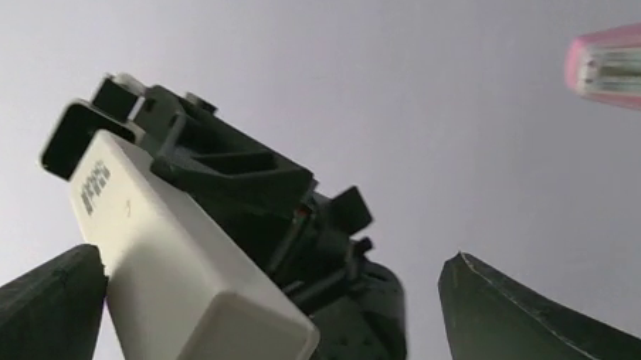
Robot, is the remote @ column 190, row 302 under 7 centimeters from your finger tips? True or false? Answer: true
